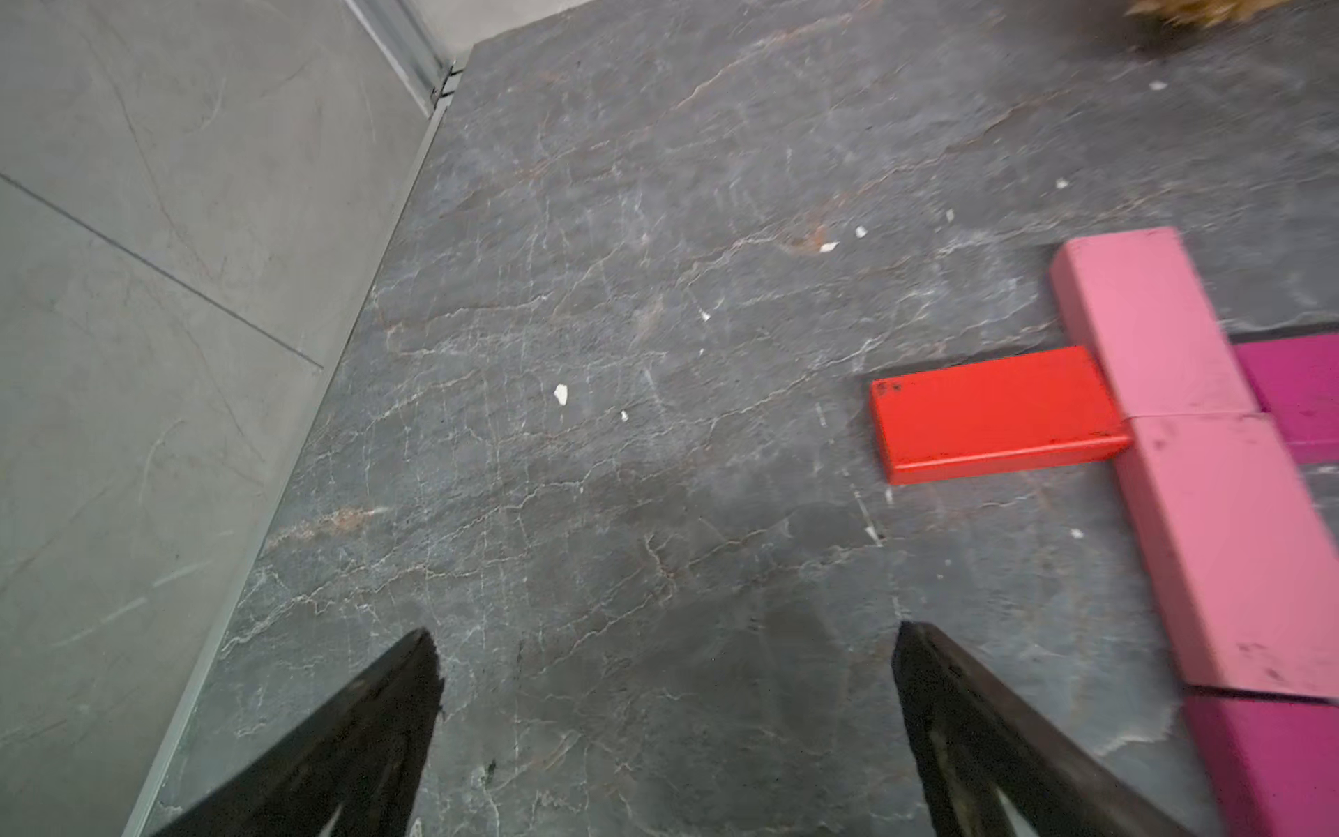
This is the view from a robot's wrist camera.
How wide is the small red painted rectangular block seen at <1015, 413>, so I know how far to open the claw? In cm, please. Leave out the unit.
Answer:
3.2
